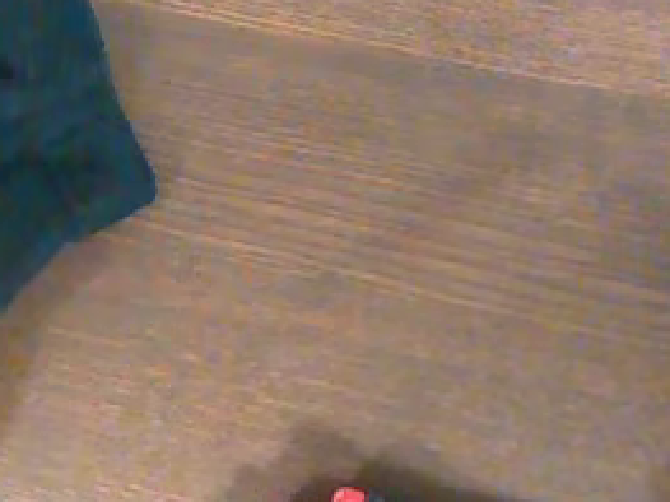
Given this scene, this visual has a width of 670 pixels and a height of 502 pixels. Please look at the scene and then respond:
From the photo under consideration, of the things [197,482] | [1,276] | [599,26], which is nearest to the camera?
[1,276]

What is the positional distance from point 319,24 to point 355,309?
12.7 centimetres

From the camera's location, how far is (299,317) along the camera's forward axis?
13.82 inches

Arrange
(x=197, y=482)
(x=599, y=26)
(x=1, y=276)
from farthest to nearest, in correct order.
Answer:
(x=599, y=26) > (x=197, y=482) > (x=1, y=276)

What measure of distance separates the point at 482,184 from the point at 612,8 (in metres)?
0.096

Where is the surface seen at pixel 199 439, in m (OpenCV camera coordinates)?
(-0.058, 0.080, 0.342)

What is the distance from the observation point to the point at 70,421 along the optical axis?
34.3 centimetres

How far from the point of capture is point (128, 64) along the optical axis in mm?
368

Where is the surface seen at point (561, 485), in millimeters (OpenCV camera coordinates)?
(91, 96, 342)

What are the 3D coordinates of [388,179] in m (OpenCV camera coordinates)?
(0.022, -0.030, 0.361)

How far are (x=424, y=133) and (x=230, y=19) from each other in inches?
3.95

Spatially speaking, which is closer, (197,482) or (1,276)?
(1,276)

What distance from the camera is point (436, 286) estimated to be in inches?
13.93

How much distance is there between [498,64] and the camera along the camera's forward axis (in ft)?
1.212

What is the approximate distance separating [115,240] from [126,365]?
5.5 centimetres

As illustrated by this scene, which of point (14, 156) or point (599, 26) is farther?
point (599, 26)

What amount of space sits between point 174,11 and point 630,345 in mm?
244

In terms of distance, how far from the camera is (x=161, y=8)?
372mm

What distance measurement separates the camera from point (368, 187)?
0.360 meters

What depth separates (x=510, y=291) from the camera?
35.4 cm

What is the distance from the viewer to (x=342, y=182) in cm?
36.1

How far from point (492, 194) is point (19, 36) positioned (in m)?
0.203
